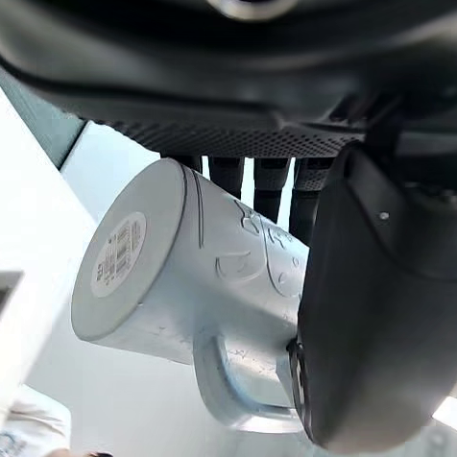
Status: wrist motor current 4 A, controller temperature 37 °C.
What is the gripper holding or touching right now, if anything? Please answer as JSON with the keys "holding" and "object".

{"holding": true, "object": "mug"}

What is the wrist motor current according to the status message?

The wrist motor current is 4 A.

For a two-finger grasp, how wide is the cup at (178, 275) in mm? A rough figure will do.

54 millimetres

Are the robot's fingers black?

Yes, they are black.

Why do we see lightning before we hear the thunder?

We see lightning first because light travels much faster than sound.

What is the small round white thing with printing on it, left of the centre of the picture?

It is a round sticker with a barcode printed on it.

